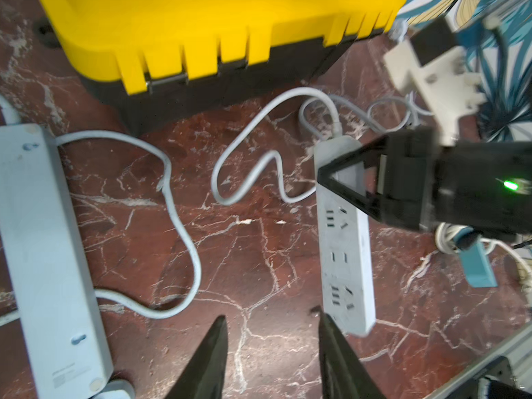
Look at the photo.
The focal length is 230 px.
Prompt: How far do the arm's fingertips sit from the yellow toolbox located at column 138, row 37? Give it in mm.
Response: 165 millimetres

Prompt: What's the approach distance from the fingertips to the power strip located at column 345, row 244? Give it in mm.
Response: 112 millimetres

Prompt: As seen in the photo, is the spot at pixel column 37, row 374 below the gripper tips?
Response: yes

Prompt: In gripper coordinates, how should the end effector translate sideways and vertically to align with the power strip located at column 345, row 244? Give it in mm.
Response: 69 millimetres right, then 51 millimetres down

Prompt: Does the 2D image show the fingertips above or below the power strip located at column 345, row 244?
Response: below

